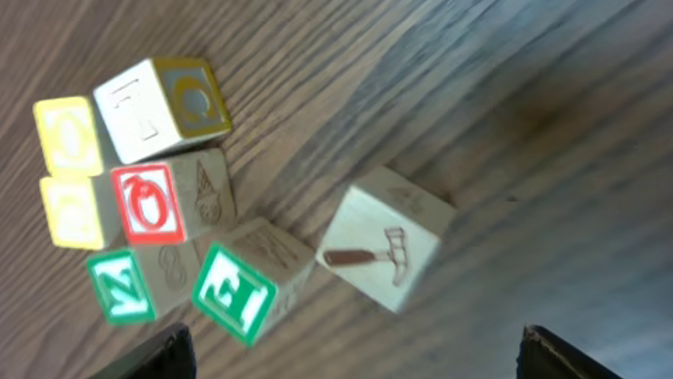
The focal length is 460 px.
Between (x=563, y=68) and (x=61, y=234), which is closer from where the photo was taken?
(x=563, y=68)

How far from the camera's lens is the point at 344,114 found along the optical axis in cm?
16.0

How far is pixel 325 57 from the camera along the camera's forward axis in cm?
15.7

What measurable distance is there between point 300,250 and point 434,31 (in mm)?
92

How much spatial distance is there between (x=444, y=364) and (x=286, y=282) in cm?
6.6

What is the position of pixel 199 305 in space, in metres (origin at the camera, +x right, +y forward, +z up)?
(-0.050, 0.168, -0.042)

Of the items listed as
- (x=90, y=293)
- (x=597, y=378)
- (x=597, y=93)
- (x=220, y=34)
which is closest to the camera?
(x=597, y=378)

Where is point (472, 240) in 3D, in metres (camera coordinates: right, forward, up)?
(0.046, 0.152, -0.017)

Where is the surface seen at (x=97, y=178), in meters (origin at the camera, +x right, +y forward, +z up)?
(-0.091, 0.178, 0.004)

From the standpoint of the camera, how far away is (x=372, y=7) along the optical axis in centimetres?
14.7

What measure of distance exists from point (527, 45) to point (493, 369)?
110mm

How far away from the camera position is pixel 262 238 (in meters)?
0.171

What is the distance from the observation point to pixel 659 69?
11.9cm

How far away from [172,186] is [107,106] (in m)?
0.037

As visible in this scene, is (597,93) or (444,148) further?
(444,148)

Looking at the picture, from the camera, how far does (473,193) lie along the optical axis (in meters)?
0.148

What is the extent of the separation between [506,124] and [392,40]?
45 millimetres

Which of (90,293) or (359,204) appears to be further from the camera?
(90,293)

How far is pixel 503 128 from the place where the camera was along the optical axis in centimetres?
13.9

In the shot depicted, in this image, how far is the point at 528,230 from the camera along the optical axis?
0.143 m

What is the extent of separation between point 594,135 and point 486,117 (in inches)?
1.23

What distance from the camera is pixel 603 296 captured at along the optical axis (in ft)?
0.456

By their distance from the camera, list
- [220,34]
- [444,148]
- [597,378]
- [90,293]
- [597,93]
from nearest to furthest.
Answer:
[597,378], [597,93], [444,148], [220,34], [90,293]
